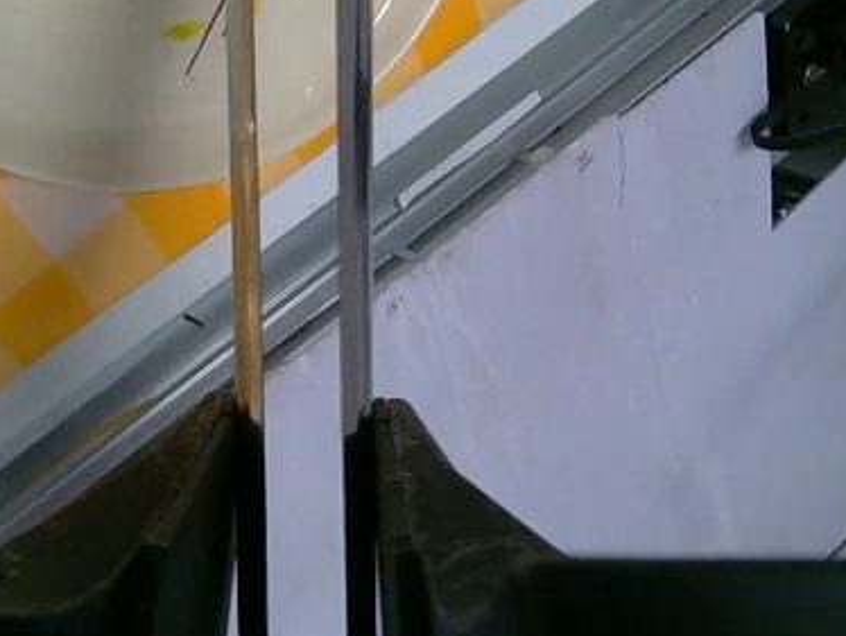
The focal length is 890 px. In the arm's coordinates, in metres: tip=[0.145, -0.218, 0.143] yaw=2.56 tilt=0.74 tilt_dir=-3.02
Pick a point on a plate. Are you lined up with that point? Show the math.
Plate: pixel (3, 23)
Going straight down, the gripper lands at: (65, 220)
Error right in the picture ≈ -0.009 m
Error up in the picture ≈ 0.052 m
Picture right, in the arm's axes = (cos(yaw), sin(yaw)) = (cos(2.56), sin(2.56)) = (-0.836, 0.549)
Picture up, in the arm's axes = (-sin(yaw), cos(yaw)) = (-0.549, -0.836)
Move = error right × picture right + error up × picture up = -0.009 × (-0.836, 0.549) + 0.052 × (-0.549, -0.836) = (-0.021, -0.048) m
New position = tip + move = (0.145, -0.218) + (-0.021, -0.048) = (0.124, -0.266) m
Length of the move = √((-0.021)² + (-0.048)²) = 0.052 m
Lined up (within 0.02 m)? 0.052 ≥ 0.02, so no
